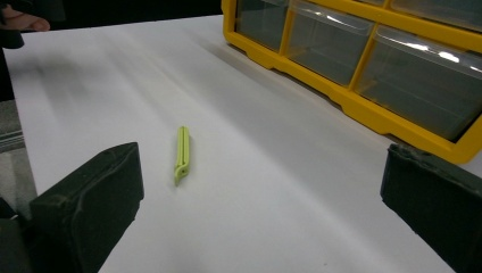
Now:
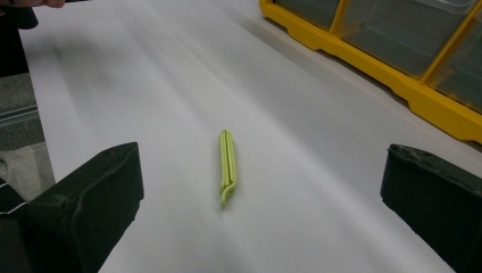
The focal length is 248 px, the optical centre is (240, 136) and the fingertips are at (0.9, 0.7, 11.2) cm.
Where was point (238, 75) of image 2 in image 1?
[200, 87]
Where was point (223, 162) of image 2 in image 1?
[179, 148]
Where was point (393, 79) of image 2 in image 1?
[329, 88]
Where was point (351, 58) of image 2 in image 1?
[297, 73]
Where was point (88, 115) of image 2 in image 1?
[65, 119]
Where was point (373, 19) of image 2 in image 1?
[317, 44]
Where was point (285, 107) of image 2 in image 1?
[239, 111]
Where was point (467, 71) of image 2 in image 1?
[388, 82]
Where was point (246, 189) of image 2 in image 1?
[199, 172]
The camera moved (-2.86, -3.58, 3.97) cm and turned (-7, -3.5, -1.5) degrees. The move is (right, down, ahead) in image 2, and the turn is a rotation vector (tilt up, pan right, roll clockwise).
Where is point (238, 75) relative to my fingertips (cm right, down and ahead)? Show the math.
Match in image 1: (200, 87)
Lens distortion: small
With the camera's turn undone = (200, 87) rotated by (7, 3.5, 1.5) degrees = (216, 54)
Shift in x = 216 − 238 = -22 px
Pixels from centre = 216 − 240 = -24 px
Depth = (focal length × move right − pixels from centre × move ahead) / shift = (248 × (-2.86) − (-24) × 3.97) / (-22) = (-709.28 − (-95.28)) / (-22) = -614 / (-22) = 27.9 cm
Right of the camera = (x − centre x) × depth / focal length = (238 − 240) × 27.9 / 248 = -0.2 cm
Down from the camera = (y − centre y) × depth / focal length = (75 − 136) × 27.9 / 248 = -6.9 cm
Offset = (right, down, depth) − fingertips = (-0.2, -6.9, 27.9) − (0.9, 0.7, 11.2) = (-1.1, -7.6, 16.7) cm
Between the fingers? no
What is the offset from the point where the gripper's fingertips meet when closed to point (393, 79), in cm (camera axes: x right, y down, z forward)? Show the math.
Match in image 1: (329, 88)
Lens distortion: small
With the camera's turn undone = (329, 88) rotated by (7, 3.5, 1.5) degrees = (351, 57)
Shift in x = 351 − 393 = -42 px
Pixels from centre = 351 − 240 = 111 px
Depth = (focal length × move right − pixels from centre × move ahead) / shift = (248 × (-2.86) − 111 × 3.97) / (-42) = (-709.28 − 440.67) / (-42) = -1149.95 / (-42) = 27.4 cm
Right of the camera ≈ 17.1 cm
Down from the camera ≈ -6.4 cm
Offset = (right, down, depth) − fingertips = (17.1, -6.4, 27.4) − (0.9, 0.7, 11.2) = (16.2, -7.1, 16.2) cm
Between the fingers? no
